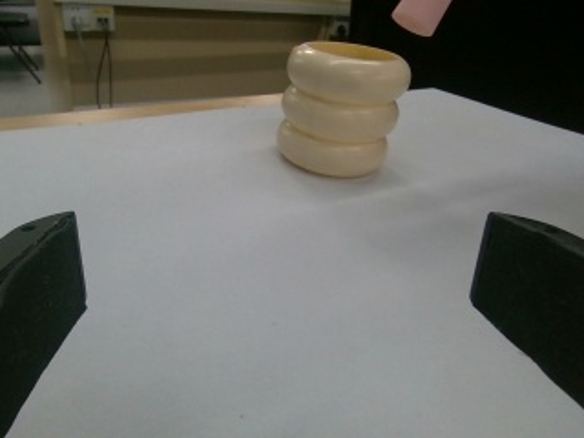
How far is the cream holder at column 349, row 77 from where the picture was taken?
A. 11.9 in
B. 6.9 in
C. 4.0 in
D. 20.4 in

A

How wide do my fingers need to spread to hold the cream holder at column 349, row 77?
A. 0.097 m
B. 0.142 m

A

